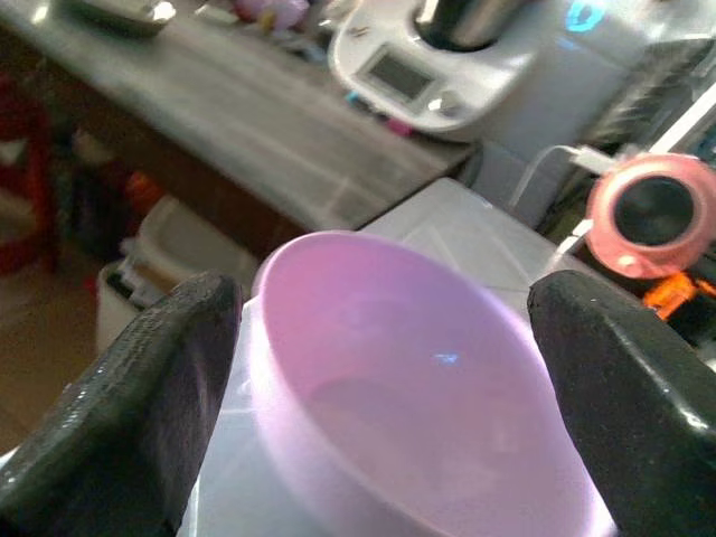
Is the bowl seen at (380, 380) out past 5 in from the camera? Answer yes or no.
yes

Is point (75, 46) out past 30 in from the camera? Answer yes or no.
no

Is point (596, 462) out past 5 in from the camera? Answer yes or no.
no

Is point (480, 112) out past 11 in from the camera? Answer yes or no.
yes

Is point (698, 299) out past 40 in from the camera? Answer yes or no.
no

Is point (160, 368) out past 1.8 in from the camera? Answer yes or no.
yes

